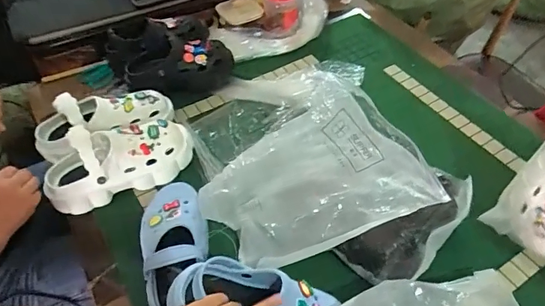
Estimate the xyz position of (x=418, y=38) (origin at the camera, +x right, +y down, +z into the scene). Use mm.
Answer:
(424, -331, 1238)

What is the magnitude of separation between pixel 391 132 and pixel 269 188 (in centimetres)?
22.8

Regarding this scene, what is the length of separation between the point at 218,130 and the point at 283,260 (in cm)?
35.8

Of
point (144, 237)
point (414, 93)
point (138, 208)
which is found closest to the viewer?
point (144, 237)

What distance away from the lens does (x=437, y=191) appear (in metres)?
0.675

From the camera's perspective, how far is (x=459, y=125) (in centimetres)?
91.8

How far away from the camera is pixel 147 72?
0.934m

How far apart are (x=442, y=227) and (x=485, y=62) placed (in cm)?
95.6

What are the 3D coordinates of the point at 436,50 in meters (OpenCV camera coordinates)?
(0.503, -0.314, 1.312)

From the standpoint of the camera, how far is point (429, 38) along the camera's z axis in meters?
1.253

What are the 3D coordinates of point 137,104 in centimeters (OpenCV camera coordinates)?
(-26.7, -9.5, 84.3)

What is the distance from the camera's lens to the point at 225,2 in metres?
1.094

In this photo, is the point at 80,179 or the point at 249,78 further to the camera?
the point at 249,78

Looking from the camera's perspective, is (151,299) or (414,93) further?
(414,93)

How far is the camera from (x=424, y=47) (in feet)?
4.205

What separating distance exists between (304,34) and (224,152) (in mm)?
408

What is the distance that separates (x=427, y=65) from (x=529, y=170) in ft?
1.400

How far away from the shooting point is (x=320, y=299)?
601mm

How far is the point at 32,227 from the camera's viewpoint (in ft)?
2.513

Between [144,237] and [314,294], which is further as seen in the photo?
[144,237]

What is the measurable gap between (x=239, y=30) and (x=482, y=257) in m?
0.740

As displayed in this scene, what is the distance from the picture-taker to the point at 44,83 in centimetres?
102.0

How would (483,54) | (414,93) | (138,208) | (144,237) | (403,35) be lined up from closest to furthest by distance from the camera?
(144,237)
(138,208)
(414,93)
(403,35)
(483,54)
